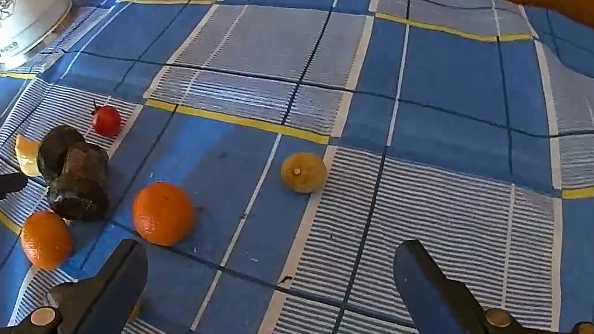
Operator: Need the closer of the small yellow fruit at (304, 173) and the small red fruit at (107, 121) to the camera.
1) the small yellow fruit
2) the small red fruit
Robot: 1) the small yellow fruit
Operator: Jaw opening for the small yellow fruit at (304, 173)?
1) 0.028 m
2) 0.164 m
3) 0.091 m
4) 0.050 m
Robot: 1) 0.028 m
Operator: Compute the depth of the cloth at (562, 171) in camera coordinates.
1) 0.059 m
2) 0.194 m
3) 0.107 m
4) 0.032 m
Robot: 2) 0.194 m
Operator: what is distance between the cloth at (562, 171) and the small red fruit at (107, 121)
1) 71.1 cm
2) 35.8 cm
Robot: 2) 35.8 cm
